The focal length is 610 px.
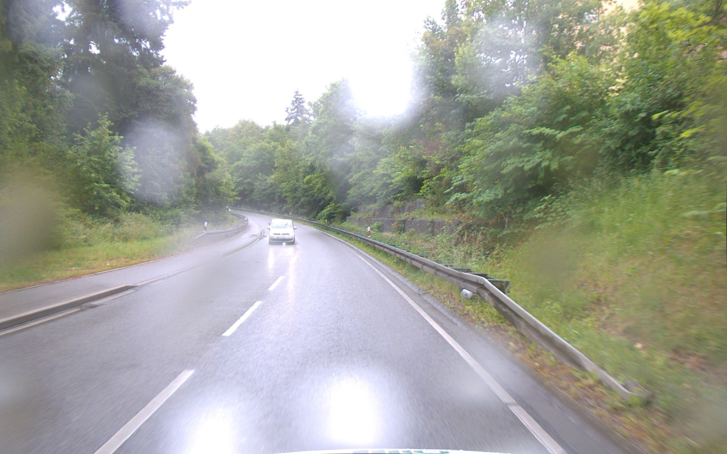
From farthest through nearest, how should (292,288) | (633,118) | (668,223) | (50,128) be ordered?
(50,128)
(292,288)
(633,118)
(668,223)

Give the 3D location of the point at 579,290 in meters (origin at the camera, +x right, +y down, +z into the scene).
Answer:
(3.51, 1.06, 10.19)

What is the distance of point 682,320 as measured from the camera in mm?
7403

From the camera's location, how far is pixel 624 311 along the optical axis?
869 cm

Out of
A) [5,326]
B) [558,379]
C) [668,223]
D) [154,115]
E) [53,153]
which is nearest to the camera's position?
[558,379]

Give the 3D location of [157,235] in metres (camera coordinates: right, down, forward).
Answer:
(-12.08, 0.69, 34.89)

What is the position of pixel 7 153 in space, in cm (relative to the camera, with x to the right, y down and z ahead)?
(-1371, -252, 2316)

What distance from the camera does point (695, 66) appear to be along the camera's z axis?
13657 mm

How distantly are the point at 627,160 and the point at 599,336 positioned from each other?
7769 millimetres

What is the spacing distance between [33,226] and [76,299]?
10120 mm

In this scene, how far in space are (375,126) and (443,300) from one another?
37.5m

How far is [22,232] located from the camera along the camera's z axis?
65.6 feet

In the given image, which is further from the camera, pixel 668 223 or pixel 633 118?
pixel 633 118

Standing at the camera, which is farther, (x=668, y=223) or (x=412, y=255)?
(x=412, y=255)

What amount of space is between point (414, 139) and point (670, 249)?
27.5 meters

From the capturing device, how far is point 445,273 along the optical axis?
13107mm

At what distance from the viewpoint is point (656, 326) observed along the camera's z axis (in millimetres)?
7685

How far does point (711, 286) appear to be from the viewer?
300 inches

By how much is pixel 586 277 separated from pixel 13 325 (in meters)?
9.22

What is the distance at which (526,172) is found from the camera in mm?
16202

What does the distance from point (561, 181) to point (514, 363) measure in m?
10.1

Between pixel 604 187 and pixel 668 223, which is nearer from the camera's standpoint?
pixel 668 223

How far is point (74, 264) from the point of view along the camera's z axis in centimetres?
1843
